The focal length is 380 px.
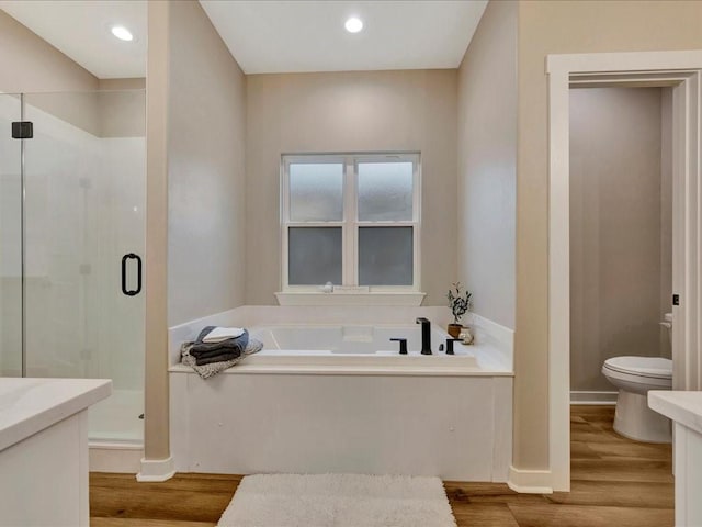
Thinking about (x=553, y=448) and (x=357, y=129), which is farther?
(x=357, y=129)

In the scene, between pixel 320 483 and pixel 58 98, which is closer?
pixel 320 483

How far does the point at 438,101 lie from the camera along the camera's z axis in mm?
3105

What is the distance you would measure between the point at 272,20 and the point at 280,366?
218cm

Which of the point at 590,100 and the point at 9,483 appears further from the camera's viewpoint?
the point at 590,100

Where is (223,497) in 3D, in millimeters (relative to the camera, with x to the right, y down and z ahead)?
(-616, 1128, 1825)

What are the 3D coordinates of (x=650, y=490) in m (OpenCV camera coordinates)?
(1.50, 1.13, 1.89)

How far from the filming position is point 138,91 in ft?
7.57

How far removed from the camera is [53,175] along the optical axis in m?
2.46

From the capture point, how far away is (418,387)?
198cm

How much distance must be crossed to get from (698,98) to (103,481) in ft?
11.6

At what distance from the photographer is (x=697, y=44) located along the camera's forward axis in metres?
1.85

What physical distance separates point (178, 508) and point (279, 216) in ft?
7.03

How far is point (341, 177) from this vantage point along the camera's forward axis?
10.8 feet

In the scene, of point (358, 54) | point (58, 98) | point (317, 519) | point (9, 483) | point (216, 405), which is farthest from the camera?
point (358, 54)

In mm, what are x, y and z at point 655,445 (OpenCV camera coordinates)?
(1900, 1133, 2365)

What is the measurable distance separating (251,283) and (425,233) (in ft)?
5.00

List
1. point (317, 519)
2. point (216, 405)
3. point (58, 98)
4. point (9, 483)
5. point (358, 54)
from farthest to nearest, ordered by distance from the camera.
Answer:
1. point (358, 54)
2. point (58, 98)
3. point (216, 405)
4. point (317, 519)
5. point (9, 483)

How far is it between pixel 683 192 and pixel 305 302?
2516mm

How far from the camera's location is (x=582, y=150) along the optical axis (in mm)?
3016

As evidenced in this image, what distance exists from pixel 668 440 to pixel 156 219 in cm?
333

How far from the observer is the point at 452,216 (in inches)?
124

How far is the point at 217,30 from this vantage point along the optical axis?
2.56 m
